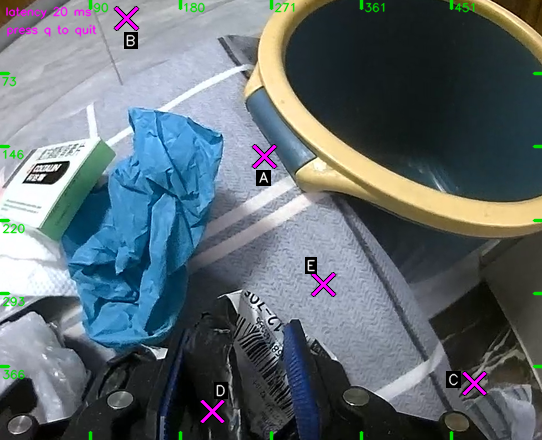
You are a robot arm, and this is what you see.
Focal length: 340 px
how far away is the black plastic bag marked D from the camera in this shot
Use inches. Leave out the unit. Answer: 3.6
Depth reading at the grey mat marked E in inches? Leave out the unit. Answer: 6.9
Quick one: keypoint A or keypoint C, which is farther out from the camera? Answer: keypoint C
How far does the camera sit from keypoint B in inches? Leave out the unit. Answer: 31.2
